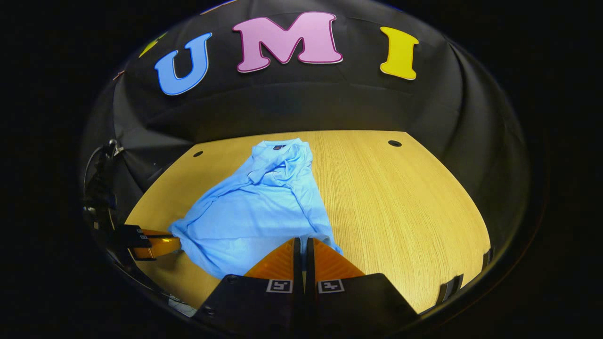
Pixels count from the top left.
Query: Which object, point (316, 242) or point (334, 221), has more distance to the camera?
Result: point (334, 221)
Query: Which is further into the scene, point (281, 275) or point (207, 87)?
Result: point (207, 87)
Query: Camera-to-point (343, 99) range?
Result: around 499mm
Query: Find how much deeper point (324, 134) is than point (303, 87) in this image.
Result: around 119mm
